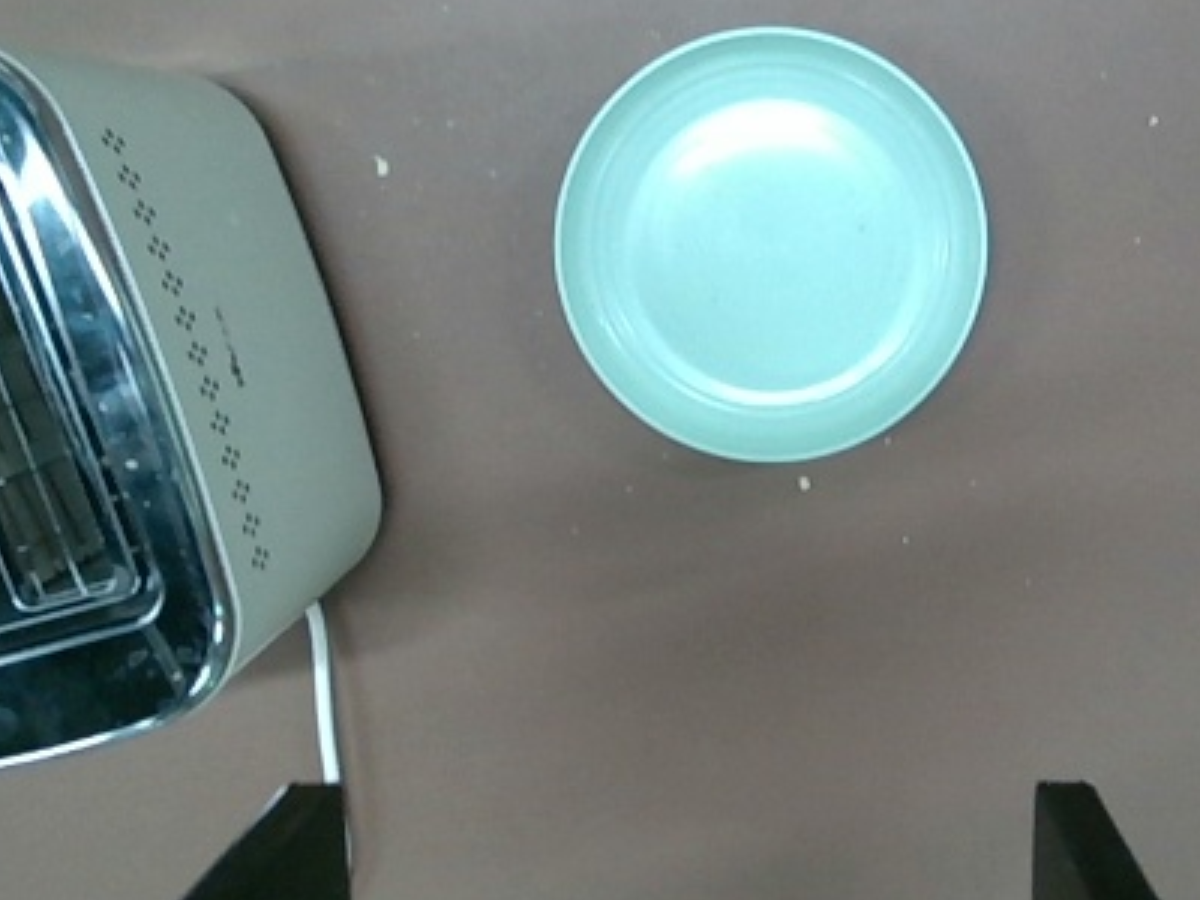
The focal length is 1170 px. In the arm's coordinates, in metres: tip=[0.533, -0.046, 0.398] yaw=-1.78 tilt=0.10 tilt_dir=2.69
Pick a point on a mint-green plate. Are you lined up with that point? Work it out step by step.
Mint-green plate: pixel (769, 247)
Where the gripper would land: (767, 339)
Error right in the image ≈ 0.002 m
Error up in the image ≈ 0.043 m
Image right, in the arm's axes = (cos(yaw), sin(yaw)) = (cos(-1.78), sin(-1.78)) = (-0.208, -0.978)
Image up, in the arm's axes = (-sin(yaw), cos(yaw)) = (0.978, -0.208)
Move = error right × image right + error up × image up = 0.002 × (-0.208, -0.978) + 0.043 × (0.978, -0.208) = (0.042, -0.011) m
Goal = tip + move = (0.533, -0.046) + (0.042, -0.011) = (0.575, -0.057) m
Distance to move = √(0.042² + (-0.011)²) = 0.043 m
Lined up (within 0.02 m)? 0.043 ≥ 0.02, so no
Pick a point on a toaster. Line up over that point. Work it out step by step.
Toaster: pixel (70, 247)
Where the gripper would land: (767, 339)
Error right in the image ≈ -0.221 m
Error up in the image ≈ 0.063 m
Image right, in the arm's axes = (cos(yaw), sin(yaw)) = (cos(-1.78), sin(-1.78)) = (-0.208, -0.978)
Image up, in the arm's axes = (-sin(yaw), cos(yaw)) = (0.978, -0.208)
Move = error right × image right + error up × image up = -0.221 × (-0.208, -0.978) + 0.063 × (0.978, -0.208) = (0.108, 0.203) m
Goal = tip + move = (0.533, -0.046) + (0.108, 0.203) = (0.641, 0.157) m
Distance to move = √(0.108² + 0.203²) = 0.230 m
Lined up to begin with (within 0.02 m)? 0.230 ≥ 0.02, so no
